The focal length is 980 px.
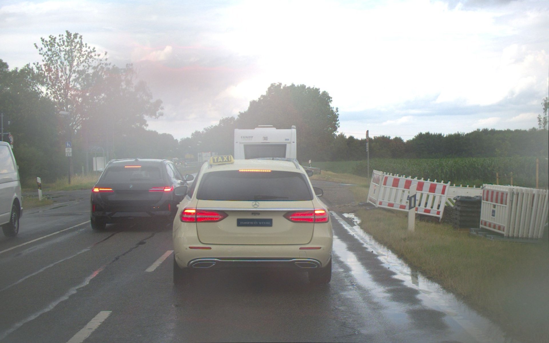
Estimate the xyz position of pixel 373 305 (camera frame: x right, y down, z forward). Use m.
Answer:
(1.05, 1.41, 10.15)

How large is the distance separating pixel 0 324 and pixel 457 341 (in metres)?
4.11

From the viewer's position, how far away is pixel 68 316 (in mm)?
9350

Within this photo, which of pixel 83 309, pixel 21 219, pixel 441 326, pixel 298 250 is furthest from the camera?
pixel 21 219

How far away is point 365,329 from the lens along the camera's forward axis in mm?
8650

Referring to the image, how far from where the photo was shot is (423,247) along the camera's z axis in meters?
15.1

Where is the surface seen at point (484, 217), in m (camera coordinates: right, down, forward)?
(4.97, 1.16, 23.00)

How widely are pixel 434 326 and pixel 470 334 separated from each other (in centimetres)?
48

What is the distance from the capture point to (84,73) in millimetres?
77984

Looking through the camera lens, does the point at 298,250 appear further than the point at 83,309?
Yes

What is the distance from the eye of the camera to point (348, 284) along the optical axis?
1138cm

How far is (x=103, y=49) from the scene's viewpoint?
79225 millimetres

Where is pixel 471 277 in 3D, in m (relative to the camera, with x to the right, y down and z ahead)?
(2.28, 1.25, 11.21)

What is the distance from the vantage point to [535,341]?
794 cm

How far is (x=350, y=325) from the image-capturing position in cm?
904

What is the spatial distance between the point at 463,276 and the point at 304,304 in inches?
87.7

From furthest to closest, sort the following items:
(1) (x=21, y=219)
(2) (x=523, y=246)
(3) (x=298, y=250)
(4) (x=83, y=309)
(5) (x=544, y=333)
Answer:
(1) (x=21, y=219) > (2) (x=523, y=246) > (3) (x=298, y=250) > (4) (x=83, y=309) > (5) (x=544, y=333)

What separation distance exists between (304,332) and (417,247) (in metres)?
6.90

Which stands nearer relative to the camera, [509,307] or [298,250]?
[509,307]

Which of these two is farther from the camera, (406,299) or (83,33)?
(83,33)

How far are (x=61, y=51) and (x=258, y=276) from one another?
69.9 m

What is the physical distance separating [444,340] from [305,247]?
2.63 meters

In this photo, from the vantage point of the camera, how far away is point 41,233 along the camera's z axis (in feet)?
66.7
